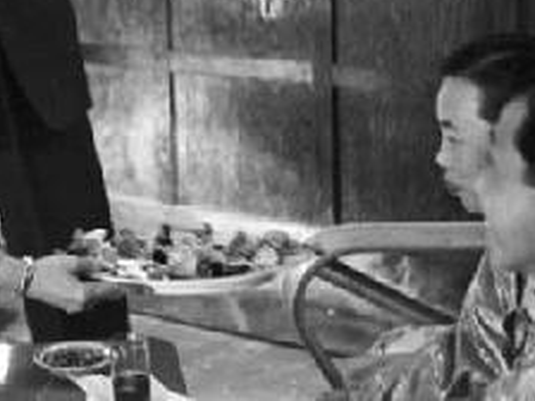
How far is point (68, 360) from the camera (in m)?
2.457
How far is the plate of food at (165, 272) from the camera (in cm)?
286.1
